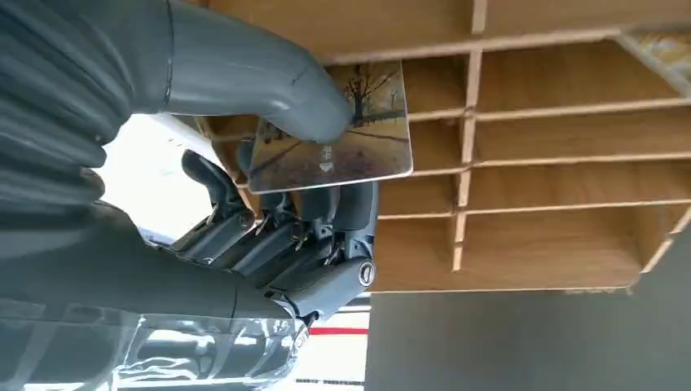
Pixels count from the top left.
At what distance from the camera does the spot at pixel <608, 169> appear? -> 0.174 m
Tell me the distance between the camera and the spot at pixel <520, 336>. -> 0.295 m
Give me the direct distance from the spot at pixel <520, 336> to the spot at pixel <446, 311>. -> 0.062 m
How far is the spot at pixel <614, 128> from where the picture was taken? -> 0.153 m
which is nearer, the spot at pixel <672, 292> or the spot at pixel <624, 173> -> the spot at pixel <624, 173>
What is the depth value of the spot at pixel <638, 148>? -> 0.148 m
